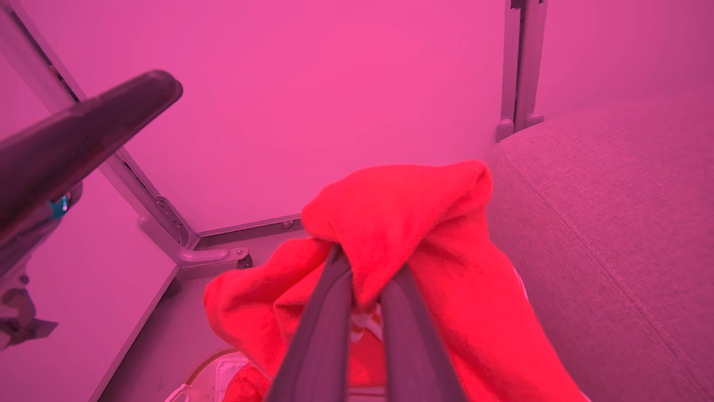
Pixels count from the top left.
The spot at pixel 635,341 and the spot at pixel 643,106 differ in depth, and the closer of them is the spot at pixel 635,341.
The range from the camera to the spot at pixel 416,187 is 9.7 cm.
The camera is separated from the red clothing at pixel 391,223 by 8.7 cm.
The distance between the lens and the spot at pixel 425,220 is 8.7 cm.
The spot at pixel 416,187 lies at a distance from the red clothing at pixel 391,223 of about 1.8 cm.
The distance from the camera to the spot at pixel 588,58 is 57.3 cm.
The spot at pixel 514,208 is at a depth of 33.4 cm.
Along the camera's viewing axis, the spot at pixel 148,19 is 52.8 cm out.
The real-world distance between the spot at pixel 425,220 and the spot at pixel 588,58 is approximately 75.1 cm.
